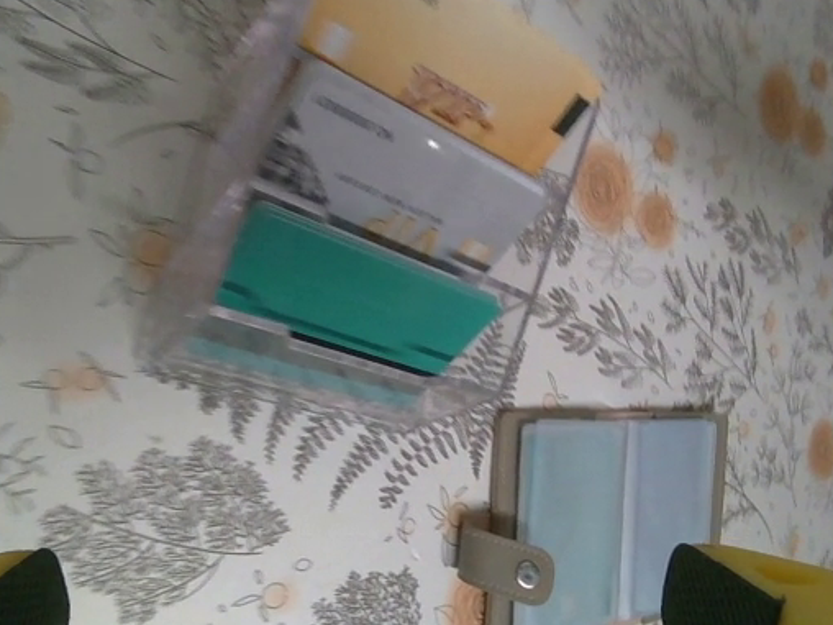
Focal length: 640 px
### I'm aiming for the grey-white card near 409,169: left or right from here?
Right.

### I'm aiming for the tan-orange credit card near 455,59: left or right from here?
Right.

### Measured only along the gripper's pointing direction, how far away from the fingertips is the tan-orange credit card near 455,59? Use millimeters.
126 mm.

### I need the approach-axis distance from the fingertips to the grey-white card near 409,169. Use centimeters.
11.4 cm.

